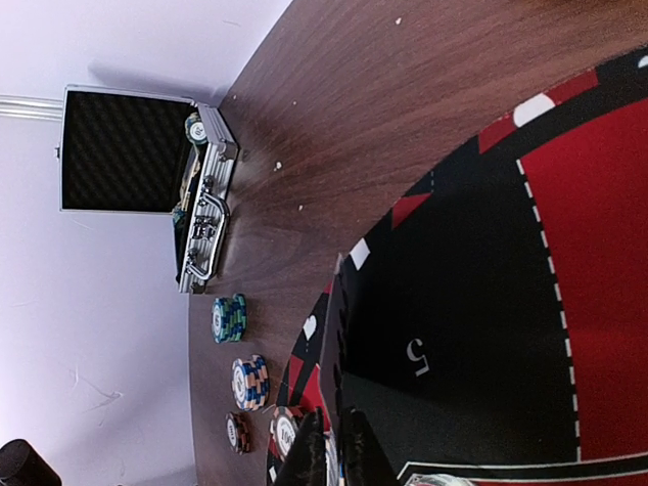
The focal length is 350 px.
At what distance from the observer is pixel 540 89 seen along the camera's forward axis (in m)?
0.09

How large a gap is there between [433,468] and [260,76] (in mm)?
354

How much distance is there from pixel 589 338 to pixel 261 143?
27.9cm

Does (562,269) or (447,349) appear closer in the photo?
(562,269)

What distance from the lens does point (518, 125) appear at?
3.55 inches

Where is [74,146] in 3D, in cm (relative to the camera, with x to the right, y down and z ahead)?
(-37.9, -14.4, 41.8)

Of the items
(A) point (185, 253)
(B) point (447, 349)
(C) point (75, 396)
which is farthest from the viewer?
(C) point (75, 396)

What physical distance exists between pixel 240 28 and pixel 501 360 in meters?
0.41

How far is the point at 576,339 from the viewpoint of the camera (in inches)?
2.79

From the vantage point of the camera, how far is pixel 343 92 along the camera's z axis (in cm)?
18.4

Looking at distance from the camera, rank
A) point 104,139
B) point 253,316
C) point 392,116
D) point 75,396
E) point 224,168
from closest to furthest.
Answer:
1. point 392,116
2. point 253,316
3. point 224,168
4. point 104,139
5. point 75,396

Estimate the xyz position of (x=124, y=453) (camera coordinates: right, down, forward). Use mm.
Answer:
(-381, 401, 501)

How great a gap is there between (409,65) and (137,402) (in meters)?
0.66

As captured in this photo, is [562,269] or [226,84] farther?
[226,84]

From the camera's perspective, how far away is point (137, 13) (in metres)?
0.29

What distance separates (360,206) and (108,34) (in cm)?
40.2

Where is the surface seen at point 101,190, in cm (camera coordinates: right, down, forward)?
(-36.1, -8.4, 48.0)

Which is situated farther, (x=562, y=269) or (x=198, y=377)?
(x=198, y=377)

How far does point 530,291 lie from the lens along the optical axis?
8.5 centimetres

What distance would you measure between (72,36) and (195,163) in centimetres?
25.4

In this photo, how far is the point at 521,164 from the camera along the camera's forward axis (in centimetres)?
9.0

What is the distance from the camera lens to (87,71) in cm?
38.2

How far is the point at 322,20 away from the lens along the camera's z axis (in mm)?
218
